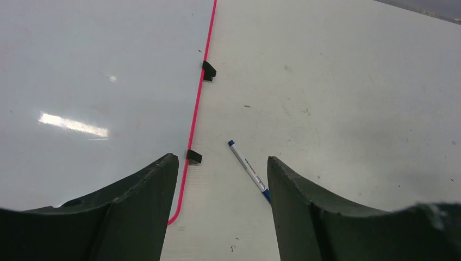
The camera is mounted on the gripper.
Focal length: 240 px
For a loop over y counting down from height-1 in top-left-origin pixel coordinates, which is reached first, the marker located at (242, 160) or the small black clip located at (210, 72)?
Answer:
The marker.
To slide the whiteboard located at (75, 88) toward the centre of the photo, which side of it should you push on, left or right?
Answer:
Left.
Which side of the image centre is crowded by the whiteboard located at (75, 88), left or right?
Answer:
Left.
